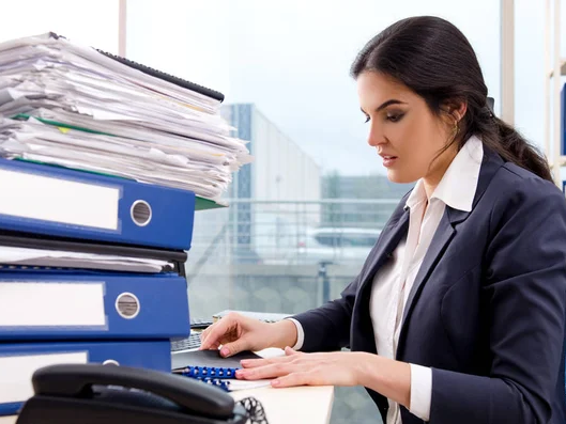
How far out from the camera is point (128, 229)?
0.72 m

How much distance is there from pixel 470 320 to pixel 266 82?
202 centimetres

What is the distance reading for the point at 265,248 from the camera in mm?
3034

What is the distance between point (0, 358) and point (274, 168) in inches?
95.8

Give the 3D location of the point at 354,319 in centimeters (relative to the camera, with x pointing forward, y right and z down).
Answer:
(146, 16, 24)

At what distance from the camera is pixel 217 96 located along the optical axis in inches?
35.3

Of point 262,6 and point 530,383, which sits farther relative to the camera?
point 262,6

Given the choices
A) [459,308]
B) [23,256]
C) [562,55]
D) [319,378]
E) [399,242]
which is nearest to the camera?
[23,256]

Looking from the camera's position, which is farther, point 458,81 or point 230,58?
point 230,58

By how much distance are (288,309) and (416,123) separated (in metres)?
1.79

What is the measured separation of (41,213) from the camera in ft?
2.12

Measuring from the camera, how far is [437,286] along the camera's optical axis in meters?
1.21

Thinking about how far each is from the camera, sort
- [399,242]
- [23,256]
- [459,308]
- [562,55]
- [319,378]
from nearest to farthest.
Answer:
[23,256] < [319,378] < [459,308] < [399,242] < [562,55]

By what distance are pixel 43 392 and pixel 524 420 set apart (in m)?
0.81

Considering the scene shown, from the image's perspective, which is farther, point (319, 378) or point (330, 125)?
point (330, 125)

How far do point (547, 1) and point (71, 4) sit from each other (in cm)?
184

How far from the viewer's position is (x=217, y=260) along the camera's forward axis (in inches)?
122

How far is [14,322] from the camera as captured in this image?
2.11 ft

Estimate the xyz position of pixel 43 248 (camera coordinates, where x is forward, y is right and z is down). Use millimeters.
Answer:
(667, -243, 37)

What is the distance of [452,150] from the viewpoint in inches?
55.2

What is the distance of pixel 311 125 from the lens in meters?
2.95

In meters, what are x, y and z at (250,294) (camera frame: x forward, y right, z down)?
(3.06, -0.15, 0.38)

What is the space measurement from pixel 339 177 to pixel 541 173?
1.59 m
